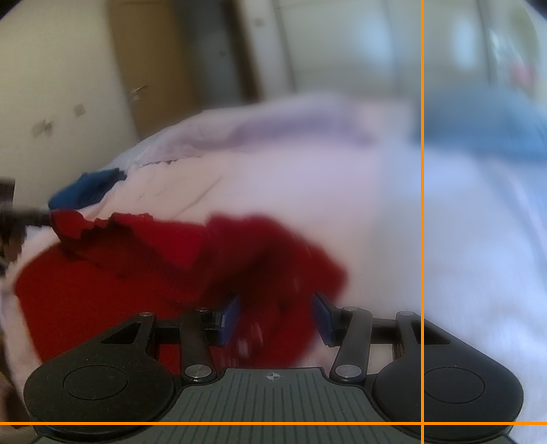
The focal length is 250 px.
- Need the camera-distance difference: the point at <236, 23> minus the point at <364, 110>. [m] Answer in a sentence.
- The point at <236, 23> is farther from the camera than the point at <364, 110> by 0.97 meters.
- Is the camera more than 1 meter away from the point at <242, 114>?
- Nope.
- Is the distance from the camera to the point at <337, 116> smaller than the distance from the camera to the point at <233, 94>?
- Yep.
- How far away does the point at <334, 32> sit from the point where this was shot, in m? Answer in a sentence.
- The camera is separated from the point at <334, 32> by 1.45 meters.
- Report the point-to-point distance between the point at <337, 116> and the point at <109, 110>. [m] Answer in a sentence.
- The direct distance between the point at <337, 116> and the point at <109, 110> works out to 1.81 meters.
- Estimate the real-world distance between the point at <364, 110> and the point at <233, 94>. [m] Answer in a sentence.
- The 3D distance between the point at <364, 110> and the point at <233, 94> comes to 1.93 meters.
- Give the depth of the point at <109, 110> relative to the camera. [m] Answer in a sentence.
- In camera coordinates, the point at <109, 110> has a depth of 1.47 meters.
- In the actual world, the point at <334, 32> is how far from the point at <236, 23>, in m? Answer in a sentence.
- Between the point at <334, 32> and the point at <236, 23>, the distance is 1.00 meters.
